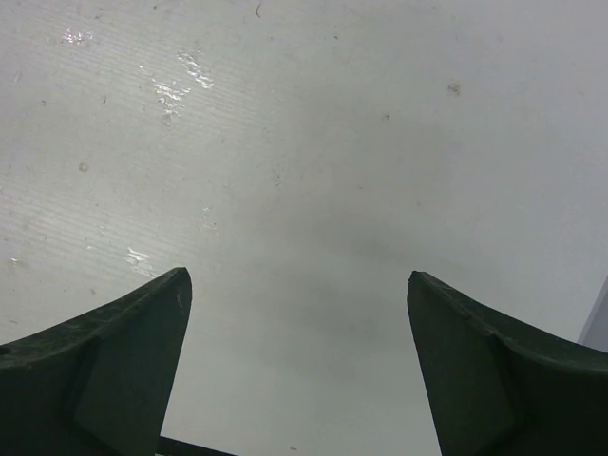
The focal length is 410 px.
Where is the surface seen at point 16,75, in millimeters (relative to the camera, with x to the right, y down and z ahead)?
(-184, -98, 262)

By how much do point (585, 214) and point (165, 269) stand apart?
0.32 metres

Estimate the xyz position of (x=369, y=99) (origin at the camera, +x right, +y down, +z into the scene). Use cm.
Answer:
(4.6, -9.0, 28.8)

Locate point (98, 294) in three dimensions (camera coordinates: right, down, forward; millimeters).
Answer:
(-145, 47, 290)

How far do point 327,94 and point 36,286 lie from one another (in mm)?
242

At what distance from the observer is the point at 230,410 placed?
1.032 feet

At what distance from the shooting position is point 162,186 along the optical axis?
0.929 ft

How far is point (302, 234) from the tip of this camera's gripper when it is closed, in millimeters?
150

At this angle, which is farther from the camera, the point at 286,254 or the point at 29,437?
the point at 286,254

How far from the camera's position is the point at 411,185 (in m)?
0.30

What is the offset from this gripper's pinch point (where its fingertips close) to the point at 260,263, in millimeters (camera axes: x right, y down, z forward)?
(-29, 8, 150)

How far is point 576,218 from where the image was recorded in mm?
319

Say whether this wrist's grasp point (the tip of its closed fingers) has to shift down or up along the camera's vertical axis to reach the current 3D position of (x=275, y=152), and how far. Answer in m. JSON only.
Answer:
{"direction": "up", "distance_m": 0.071}

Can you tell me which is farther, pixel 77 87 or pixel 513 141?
pixel 513 141

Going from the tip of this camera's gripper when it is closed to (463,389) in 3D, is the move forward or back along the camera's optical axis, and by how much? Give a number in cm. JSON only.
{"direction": "back", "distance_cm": 5.2}

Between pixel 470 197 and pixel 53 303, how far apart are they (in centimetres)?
31.1

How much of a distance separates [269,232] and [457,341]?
20.6 centimetres

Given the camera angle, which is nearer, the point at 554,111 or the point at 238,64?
the point at 238,64

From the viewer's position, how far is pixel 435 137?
0.977 ft

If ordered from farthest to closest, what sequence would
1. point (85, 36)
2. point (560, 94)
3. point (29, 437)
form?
point (560, 94) > point (85, 36) > point (29, 437)

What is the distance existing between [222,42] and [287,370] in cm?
23.9

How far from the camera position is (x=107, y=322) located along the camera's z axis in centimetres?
9.2

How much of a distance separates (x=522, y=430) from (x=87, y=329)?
88 millimetres

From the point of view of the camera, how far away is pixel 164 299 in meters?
0.12

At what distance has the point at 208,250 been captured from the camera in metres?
0.29

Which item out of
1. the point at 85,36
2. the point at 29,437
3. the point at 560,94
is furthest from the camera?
the point at 560,94

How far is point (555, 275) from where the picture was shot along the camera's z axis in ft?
1.07
